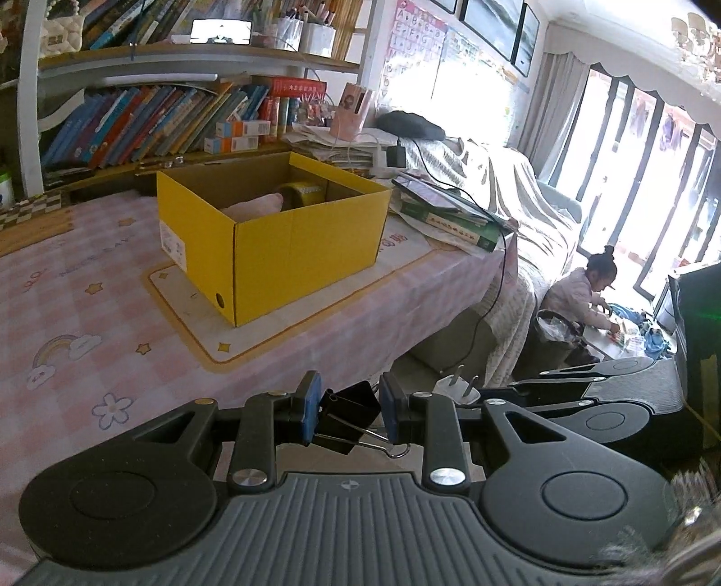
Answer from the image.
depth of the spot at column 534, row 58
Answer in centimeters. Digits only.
235.5
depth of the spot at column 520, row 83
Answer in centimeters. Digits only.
239.3
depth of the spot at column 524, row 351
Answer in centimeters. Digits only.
132.4
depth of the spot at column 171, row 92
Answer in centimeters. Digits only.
61.8
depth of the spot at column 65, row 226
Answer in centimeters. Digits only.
42.0
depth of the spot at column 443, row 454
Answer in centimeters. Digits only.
6.8
